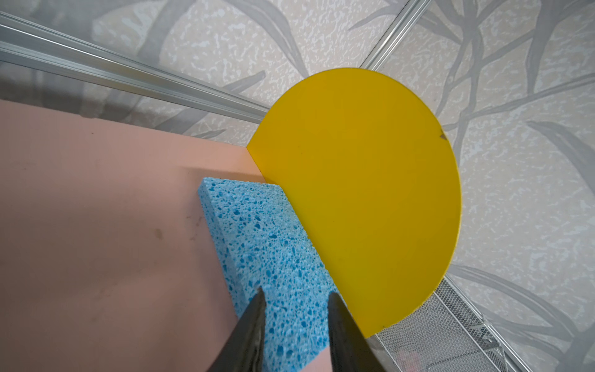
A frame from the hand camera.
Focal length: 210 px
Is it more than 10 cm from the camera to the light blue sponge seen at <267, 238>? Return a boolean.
True
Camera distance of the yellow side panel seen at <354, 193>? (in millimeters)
158 mm.
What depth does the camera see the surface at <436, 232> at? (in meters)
0.125 m.
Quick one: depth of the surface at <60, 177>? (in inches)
4.1 in.
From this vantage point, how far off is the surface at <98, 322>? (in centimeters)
8.1 cm.
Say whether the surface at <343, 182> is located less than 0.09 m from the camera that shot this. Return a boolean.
False
